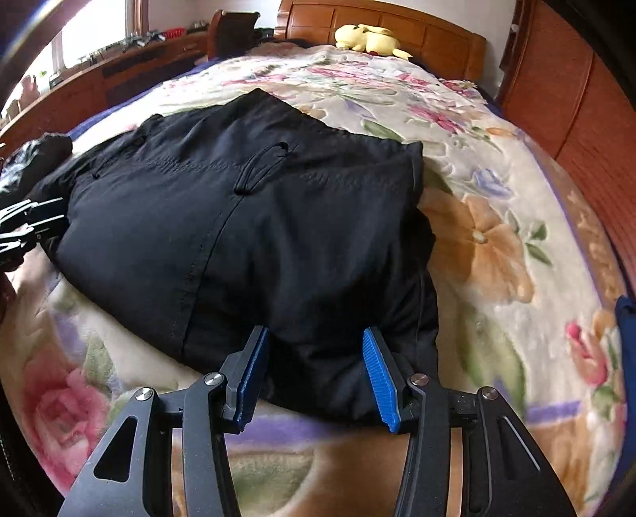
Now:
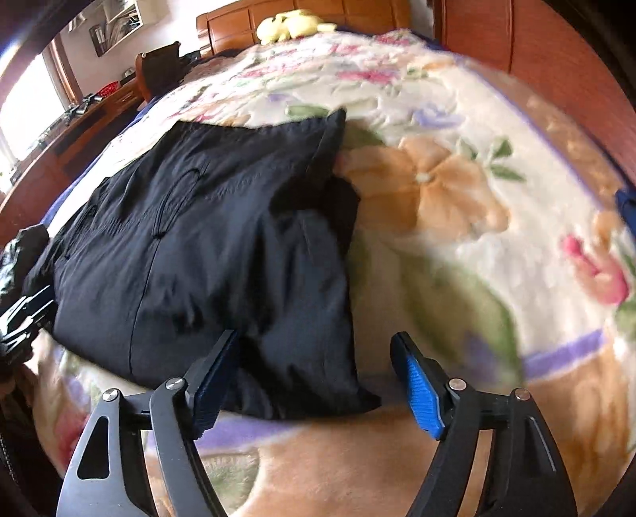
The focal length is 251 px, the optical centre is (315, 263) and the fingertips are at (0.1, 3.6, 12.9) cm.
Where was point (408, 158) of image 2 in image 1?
[469, 214]
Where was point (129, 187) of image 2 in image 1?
[194, 132]
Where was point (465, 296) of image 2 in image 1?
[497, 347]
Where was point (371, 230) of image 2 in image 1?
[437, 269]
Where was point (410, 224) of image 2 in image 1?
[466, 275]
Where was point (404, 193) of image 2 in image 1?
[463, 246]
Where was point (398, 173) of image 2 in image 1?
[460, 225]
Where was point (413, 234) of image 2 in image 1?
[467, 285]
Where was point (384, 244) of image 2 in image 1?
[447, 286]
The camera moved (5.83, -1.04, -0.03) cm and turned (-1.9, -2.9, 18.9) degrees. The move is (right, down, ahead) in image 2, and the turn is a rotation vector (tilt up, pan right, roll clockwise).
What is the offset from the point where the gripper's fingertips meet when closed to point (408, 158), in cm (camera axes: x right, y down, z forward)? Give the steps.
In image 1: (469, 214)
Lens distortion: too large to triangulate
Estimated depth ≈ 21.9 cm
Right of the camera ≈ 9.1 cm
Down from the camera ≈ -10.3 cm
From the fingertips = (right, down, depth) − fingertips = (9.1, -10.3, 21.9) − (0.1, 3.6, 12.9) = (9.0, -13.9, 9.0) cm
Is that point where the fingertips would close? no
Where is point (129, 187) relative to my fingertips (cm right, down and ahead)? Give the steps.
In image 1: (194, 132)
Lens distortion: too large to triangulate
Estimated depth ≈ 21.8 cm
Right of the camera ≈ -21.2 cm
Down from the camera ≈ -8.6 cm
From the fingertips = (right, down, depth) − fingertips = (-21.2, -8.6, 21.8) − (0.1, 3.6, 12.9) = (-21.3, -12.2, 8.9) cm
Is that point where the fingertips would close? no
